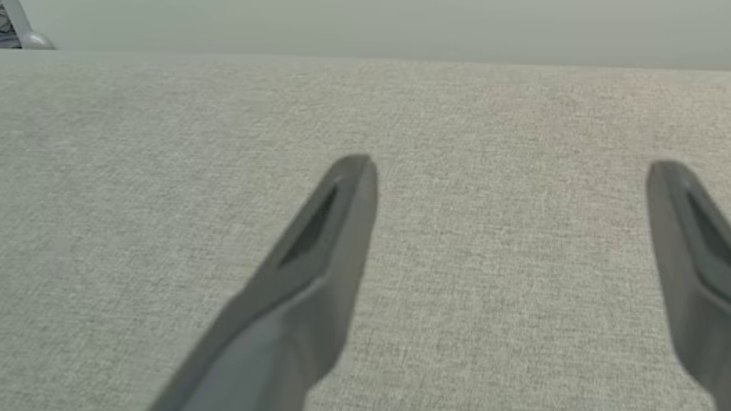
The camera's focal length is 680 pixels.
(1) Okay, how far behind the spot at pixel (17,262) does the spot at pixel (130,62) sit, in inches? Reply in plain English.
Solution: From the viewpoint, the spot at pixel (130,62) is farther than the spot at pixel (17,262) by approximately 7 in.
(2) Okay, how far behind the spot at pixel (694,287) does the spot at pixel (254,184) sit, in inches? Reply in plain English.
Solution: From the viewpoint, the spot at pixel (254,184) is farther than the spot at pixel (694,287) by approximately 11 in.
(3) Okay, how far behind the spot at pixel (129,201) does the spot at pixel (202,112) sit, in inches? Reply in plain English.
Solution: From the viewpoint, the spot at pixel (202,112) is farther than the spot at pixel (129,201) by approximately 3 in.
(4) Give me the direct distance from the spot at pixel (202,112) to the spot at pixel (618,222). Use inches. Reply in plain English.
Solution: The vector from the spot at pixel (202,112) to the spot at pixel (618,222) has a length of 10 in.
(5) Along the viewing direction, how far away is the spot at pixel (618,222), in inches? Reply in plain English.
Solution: The spot at pixel (618,222) sits 12 in from the camera.
